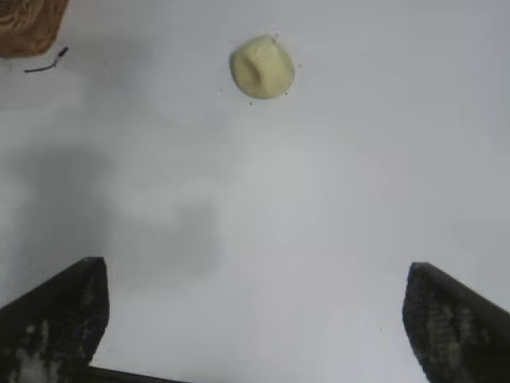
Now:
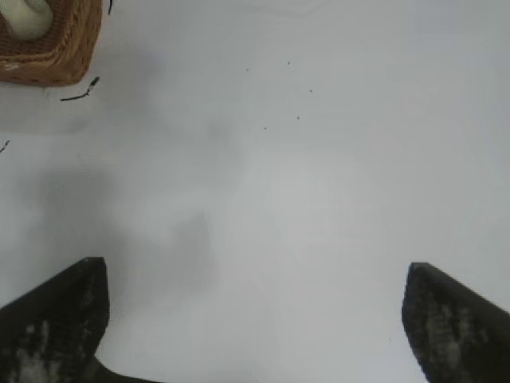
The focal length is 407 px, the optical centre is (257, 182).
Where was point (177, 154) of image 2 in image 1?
[157, 135]
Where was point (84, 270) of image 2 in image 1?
on the gripper
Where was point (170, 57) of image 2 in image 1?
[148, 23]
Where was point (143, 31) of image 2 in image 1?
out of view
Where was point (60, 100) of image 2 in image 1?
[24, 71]
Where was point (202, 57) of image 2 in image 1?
[183, 24]
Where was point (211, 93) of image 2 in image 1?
[194, 66]
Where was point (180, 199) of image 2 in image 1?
[161, 186]
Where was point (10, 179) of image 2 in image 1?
out of view
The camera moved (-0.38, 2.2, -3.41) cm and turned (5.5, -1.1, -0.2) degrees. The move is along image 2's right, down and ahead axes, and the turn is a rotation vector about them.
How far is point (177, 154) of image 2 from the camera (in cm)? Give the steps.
Same point in image 1: (157, 135)
Lens distortion: small
Without the rotation = (157, 135) rotated by (-5.5, 1.1, 0.2) degrees = (166, 174)
Shift in y = 174 - 154 = 20 px
Pixels from centre = 174 - 182 = -8 px
Depth = (focal length * move down - pixels from centre * move ahead) / shift = (407 * 2.2 - (-8) * (-3.41)) / 20 = (895.4 - 27.28) / 20 = 868.12 / 20 = 43.4 cm
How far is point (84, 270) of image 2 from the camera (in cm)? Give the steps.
Same point in image 1: it moves with the camera, so can't triangulate
Depth ~ 10.6 cm
